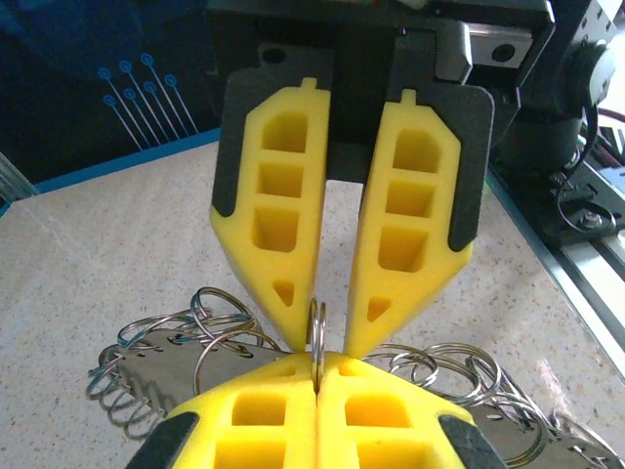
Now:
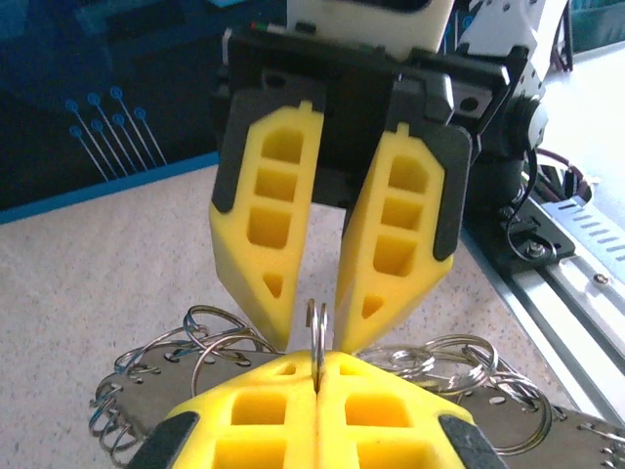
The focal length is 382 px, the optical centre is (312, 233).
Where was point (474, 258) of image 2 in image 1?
[518, 228]
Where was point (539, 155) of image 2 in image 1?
[599, 114]
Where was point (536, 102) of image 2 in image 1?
[602, 47]
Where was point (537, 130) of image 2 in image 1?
[600, 82]
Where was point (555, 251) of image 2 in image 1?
[614, 221]
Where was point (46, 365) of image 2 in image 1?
[83, 327]
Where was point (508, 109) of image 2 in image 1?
[565, 58]
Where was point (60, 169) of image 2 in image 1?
[96, 139]
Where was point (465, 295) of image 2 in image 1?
[507, 268]
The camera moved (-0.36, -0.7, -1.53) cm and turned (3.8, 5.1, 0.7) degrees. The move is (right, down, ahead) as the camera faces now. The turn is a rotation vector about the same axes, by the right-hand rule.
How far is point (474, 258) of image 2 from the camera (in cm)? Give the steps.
Match in image 1: (518, 228)
Lens distortion: small
Corrected for the turn = (518, 228) rotated by (-3.8, -5.1, -0.7) degrees = (476, 251)
Shift in y = 251 - 258 = -7 px, too small to triangulate
Estimated depth ≈ 35.3 cm
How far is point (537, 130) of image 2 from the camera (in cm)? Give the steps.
Match in image 1: (600, 82)
Lens distortion: small
Corrected for the turn = (600, 82) rotated by (-3.8, -5.1, -0.7) degrees = (543, 115)
Shift in y = 115 - 130 = -15 px
Pixels from centre = 115 - 233 = -118 px
Depth = (focal length · move down - pixels from centre · move ahead) / shift = (382 · (-0.7) - (-118) · (-1.53)) / (-15) = (-267.4 - 180.54) / (-15) = -447.94 / (-15) = 29.9 cm
